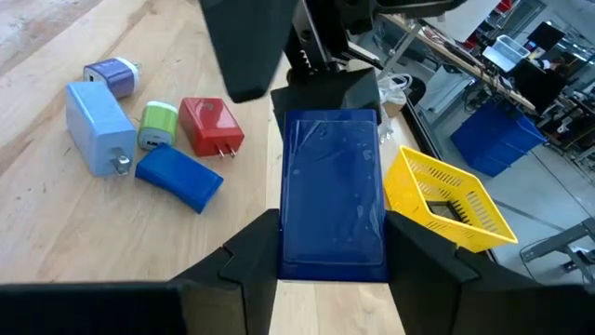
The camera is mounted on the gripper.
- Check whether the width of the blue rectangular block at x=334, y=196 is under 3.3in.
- yes
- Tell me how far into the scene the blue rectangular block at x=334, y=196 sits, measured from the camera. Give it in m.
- It's about 0.10m away.
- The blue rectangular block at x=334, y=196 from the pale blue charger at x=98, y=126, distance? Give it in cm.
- It comes to 19cm.
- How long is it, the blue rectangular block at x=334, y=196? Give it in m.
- It measures roughly 0.06m.
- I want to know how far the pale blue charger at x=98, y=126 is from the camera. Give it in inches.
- The camera is 8in from the pale blue charger at x=98, y=126.
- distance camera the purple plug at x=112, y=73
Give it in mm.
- 268mm from the camera.
